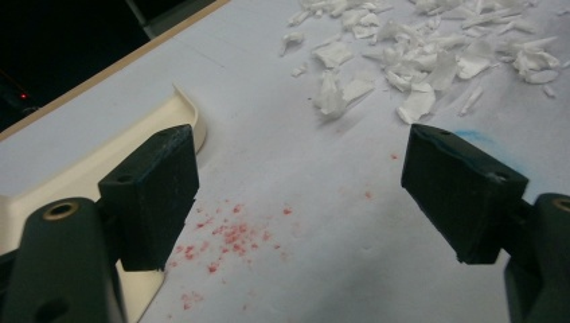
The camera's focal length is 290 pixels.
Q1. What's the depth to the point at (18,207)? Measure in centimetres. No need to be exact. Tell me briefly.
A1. It's about 24 cm away.

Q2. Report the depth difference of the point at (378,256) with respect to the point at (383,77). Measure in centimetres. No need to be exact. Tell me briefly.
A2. Around -8 cm, I think.

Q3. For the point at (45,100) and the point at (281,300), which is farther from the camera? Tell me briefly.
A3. The point at (45,100), I'd say.

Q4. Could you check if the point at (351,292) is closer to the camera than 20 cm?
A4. yes

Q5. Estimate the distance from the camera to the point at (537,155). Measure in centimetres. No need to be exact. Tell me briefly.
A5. 14 cm from the camera.

